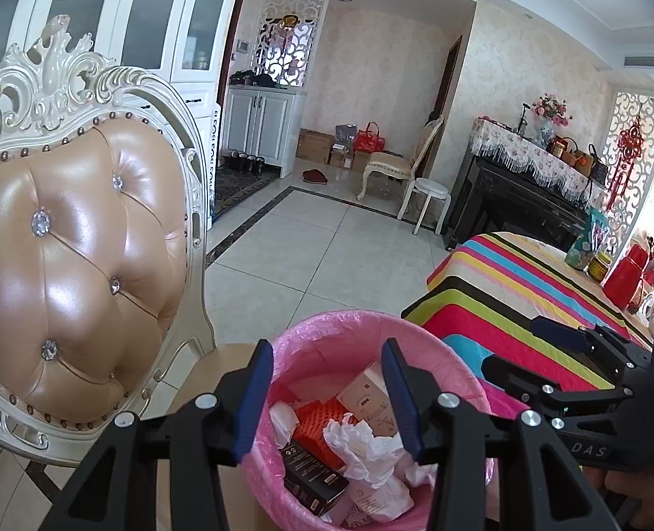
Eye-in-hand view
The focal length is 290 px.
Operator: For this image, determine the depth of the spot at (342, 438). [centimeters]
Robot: Roughly 23 cm
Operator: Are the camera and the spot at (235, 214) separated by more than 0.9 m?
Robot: Yes
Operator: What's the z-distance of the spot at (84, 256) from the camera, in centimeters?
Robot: Roughly 23 cm
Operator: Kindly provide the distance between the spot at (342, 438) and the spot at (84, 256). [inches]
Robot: Roughly 13 in
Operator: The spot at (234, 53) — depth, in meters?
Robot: Roughly 2.35 m
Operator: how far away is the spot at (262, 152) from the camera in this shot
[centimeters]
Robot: Roughly 293 cm
